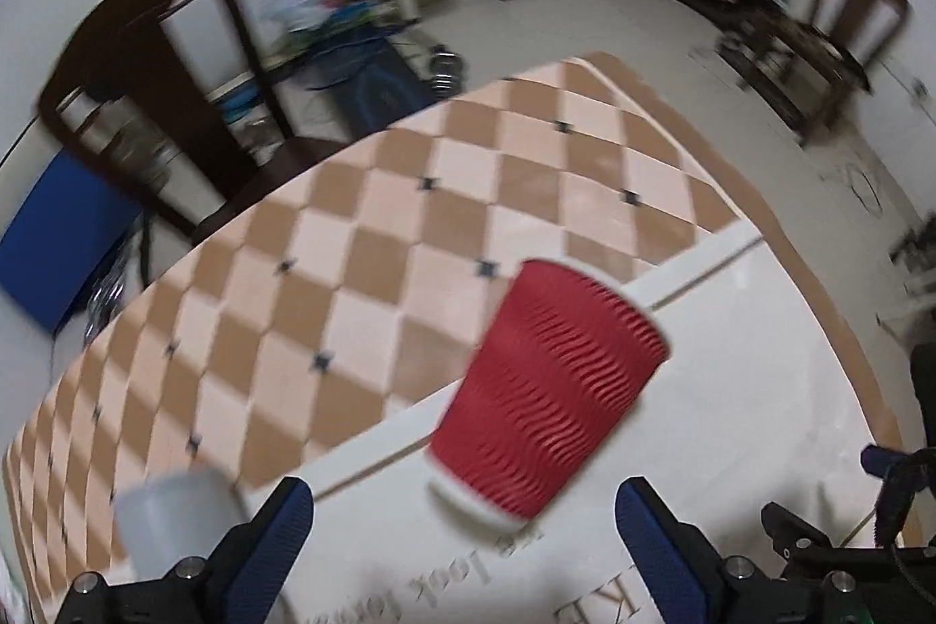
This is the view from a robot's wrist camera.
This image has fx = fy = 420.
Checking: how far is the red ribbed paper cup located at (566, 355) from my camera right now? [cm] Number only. 16.8
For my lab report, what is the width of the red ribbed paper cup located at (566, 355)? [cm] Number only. 7.0
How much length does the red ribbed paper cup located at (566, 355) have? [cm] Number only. 11.6
